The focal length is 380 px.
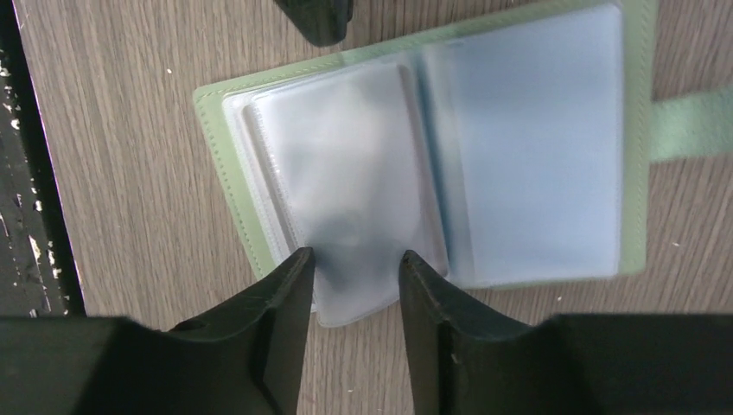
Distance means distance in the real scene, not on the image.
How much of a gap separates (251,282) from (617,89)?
0.17 metres

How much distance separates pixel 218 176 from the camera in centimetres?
15.8

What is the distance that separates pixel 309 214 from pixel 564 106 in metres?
0.10

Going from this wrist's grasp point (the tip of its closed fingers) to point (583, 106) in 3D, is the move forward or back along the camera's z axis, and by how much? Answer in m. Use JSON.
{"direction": "back", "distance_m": 0.018}

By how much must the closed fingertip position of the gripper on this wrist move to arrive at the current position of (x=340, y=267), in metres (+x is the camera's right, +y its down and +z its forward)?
(-0.006, 0.006, 0.012)

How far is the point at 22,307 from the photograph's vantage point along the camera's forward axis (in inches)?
7.27

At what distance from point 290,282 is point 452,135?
81 millimetres

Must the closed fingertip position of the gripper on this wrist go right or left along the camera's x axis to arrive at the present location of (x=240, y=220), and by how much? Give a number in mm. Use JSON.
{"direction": "left", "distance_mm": 50}

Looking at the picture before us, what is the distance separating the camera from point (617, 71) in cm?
12.9

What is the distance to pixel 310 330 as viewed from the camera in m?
0.18

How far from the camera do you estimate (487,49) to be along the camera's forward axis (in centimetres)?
13.0

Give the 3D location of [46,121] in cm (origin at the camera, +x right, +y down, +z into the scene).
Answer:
(-13.1, -3.8, 15.4)

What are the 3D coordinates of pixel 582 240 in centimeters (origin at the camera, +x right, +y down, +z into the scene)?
(8.9, 1.2, 15.0)

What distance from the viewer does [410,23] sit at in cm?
13.4

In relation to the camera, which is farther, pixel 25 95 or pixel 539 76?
pixel 25 95

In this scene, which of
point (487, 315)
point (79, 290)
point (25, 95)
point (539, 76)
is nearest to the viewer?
point (487, 315)

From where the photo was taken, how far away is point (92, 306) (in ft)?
0.60

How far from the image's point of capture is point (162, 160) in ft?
0.51

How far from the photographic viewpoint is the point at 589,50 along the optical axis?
0.13 m

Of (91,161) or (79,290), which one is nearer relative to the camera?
(91,161)

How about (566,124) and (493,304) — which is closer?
(566,124)

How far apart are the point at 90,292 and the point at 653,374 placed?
8.61 inches

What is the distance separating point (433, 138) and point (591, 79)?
0.06 m

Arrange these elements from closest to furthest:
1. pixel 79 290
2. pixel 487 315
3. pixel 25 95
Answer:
pixel 487 315 < pixel 25 95 < pixel 79 290

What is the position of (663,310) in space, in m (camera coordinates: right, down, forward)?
(0.135, 0.044, 0.166)

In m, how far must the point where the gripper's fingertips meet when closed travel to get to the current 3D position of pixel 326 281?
0.02

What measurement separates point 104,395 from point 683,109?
0.19 metres
